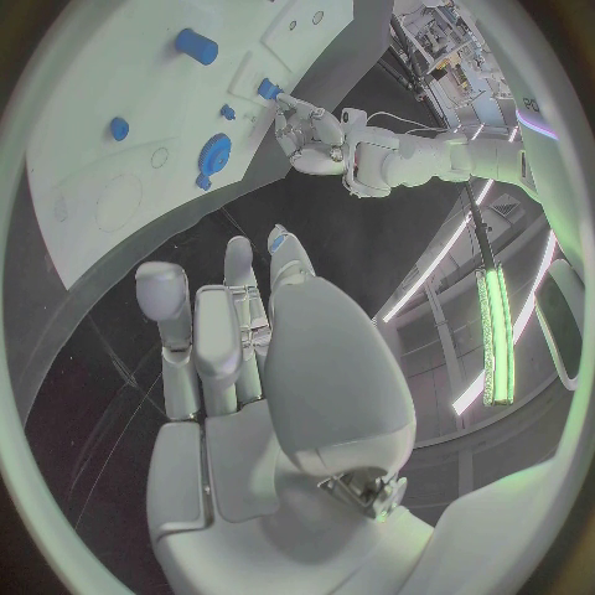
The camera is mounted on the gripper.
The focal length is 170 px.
<question>What is the true 3D distance from the surface at (243, 182) to the surface at (205, 128)? Spell it out.</question>
<answer>two hundred fifty-nine millimetres</answer>
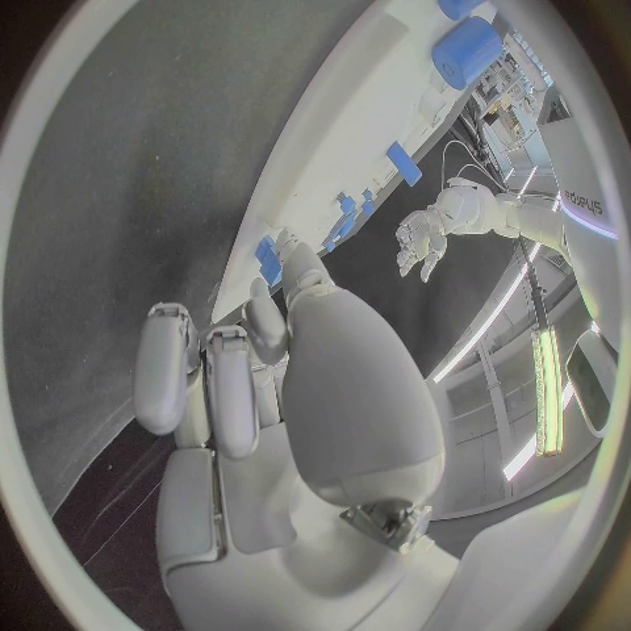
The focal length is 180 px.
<question>What is the true 3D distance from the surface at (387, 293) to the surface at (186, 260)? Spell it out.</question>
<answer>one thousand one hundred ninety-nine millimetres</answer>
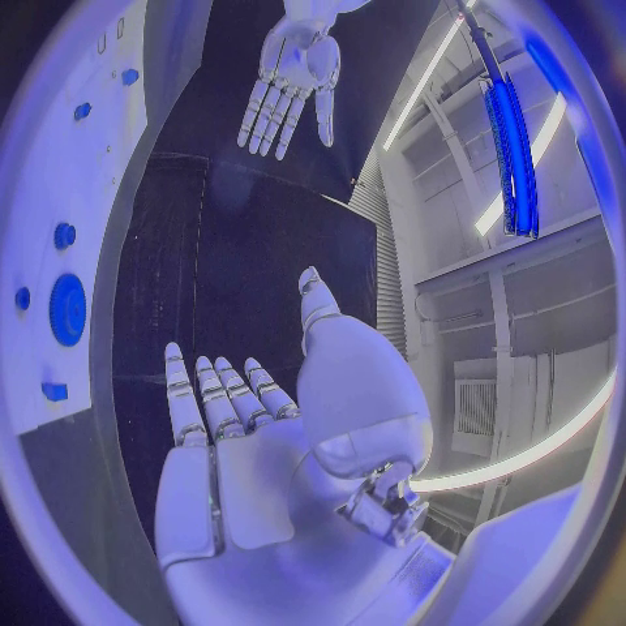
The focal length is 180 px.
<question>What is the true 3D distance from the surface at (181, 158) to the surface at (224, 341)? Spell it out.</question>
<answer>seven hundred ninety-nine millimetres</answer>
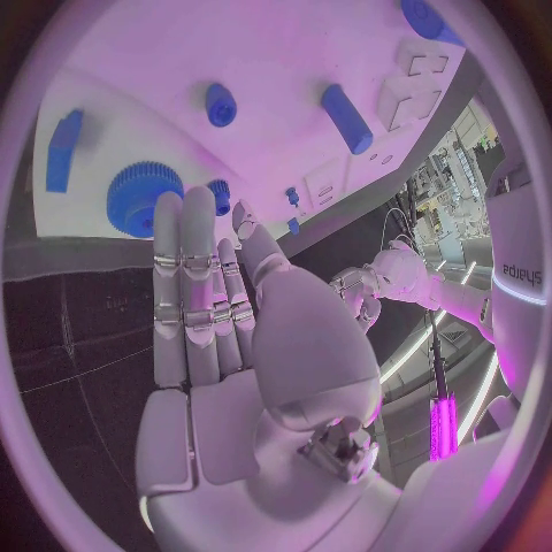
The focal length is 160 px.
<question>What is the true 3D distance from the surface at (267, 102) to the surface at (346, 152)? Spell it out.</question>
<answer>one hundred thirty-seven millimetres</answer>
